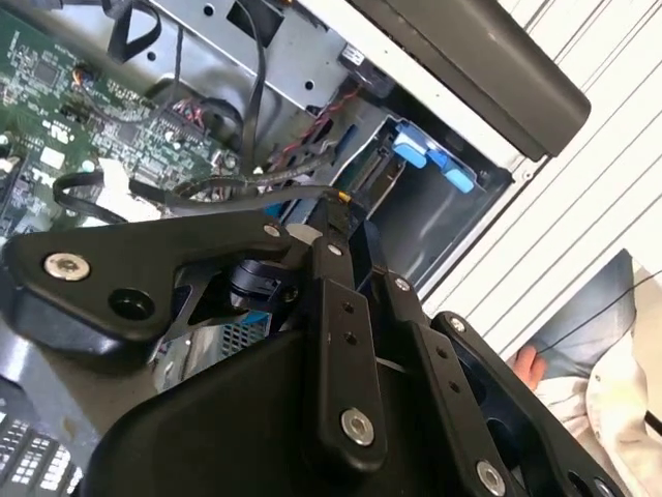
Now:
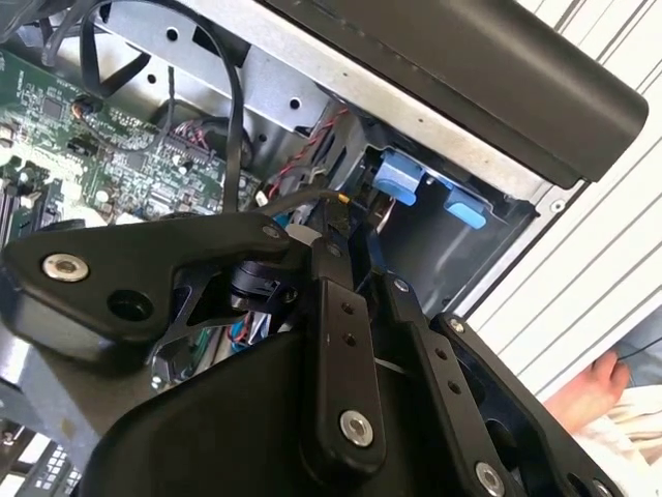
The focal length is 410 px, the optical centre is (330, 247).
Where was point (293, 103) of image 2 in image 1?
[308, 84]
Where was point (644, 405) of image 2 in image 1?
[554, 395]
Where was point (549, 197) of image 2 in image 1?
[522, 167]
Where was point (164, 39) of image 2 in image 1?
[201, 14]
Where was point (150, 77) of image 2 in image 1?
[150, 54]
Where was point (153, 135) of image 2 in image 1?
[149, 109]
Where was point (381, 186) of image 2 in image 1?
[397, 150]
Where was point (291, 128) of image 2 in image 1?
[303, 107]
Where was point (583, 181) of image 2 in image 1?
[547, 156]
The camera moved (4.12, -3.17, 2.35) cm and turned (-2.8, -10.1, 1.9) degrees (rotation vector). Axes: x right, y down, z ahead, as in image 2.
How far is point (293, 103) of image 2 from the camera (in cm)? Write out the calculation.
In image 1: (308, 84)
Lens distortion: small
Corrected for the turn = (308, 84) rotated by (2.8, 10.1, -1.9) degrees = (375, 59)
Parallax in x = 375 - 293 = 82 px
Pixels from centre = 375 - 330 = 45 px
Depth = (focal length * move right - pixels from centre * move ahead) / parallax = (410 * 4.12 - 45 * 2.35) / 82 = (1689.2 - 105.75) / 82 = 1583.45 / 82 = 19.3 cm
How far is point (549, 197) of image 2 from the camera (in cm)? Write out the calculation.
In image 1: (522, 167)
Lens distortion: small
Corrected for the turn = (522, 167) rotated by (2.8, 10.1, -1.9) degrees = (619, 128)
Parallax in x = 619 - 549 = 70 px
Pixels from centre = 619 - 330 = 289 px
Depth = (focal length * move right - pixels from centre * move ahead) / parallax = (410 * 4.12 - 289 * 2.35) / 70 = (1689.2 - 679.15) / 70 = 1010.05 / 70 = 14.4 cm
